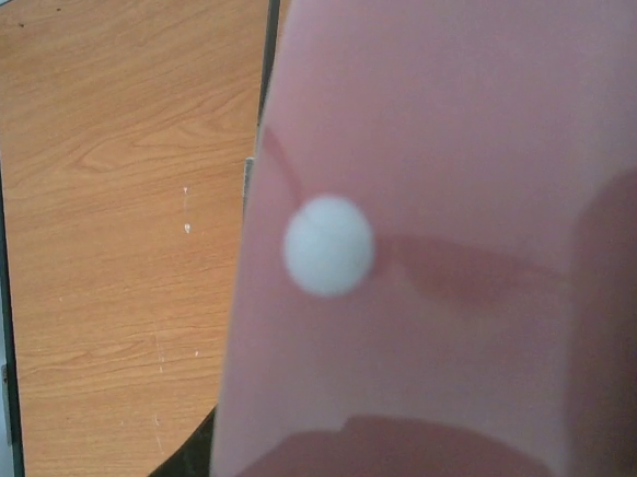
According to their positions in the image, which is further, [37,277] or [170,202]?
[37,277]

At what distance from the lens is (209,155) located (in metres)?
0.368

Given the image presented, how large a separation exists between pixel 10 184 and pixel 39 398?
0.223m

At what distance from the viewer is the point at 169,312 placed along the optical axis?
1.226ft

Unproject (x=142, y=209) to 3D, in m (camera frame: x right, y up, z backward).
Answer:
(-0.161, 0.027, -0.387)

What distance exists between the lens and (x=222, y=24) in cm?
37.0

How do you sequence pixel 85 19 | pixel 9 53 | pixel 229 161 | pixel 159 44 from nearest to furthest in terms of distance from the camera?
1. pixel 229 161
2. pixel 159 44
3. pixel 85 19
4. pixel 9 53

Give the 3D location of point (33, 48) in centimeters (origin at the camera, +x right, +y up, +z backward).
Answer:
(-30.1, 20.1, -44.0)

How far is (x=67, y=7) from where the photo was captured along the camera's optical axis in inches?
16.85

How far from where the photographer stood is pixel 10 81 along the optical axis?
0.449 metres

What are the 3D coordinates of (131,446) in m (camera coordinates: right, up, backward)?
(-0.168, -0.187, -0.380)

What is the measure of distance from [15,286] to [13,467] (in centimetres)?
18.9

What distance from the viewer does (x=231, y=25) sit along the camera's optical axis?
1.205 ft

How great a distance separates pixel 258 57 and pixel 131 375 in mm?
302

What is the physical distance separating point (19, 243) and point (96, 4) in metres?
0.255

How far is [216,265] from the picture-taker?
36.1 cm

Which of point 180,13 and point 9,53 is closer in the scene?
point 180,13

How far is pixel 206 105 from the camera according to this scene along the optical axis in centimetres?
37.1

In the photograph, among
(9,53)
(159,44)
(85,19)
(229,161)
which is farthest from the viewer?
(9,53)

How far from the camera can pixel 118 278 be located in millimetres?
392

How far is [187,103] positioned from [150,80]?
0.050 metres

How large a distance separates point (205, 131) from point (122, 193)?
10.2 centimetres

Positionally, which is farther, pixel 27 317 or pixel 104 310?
pixel 27 317
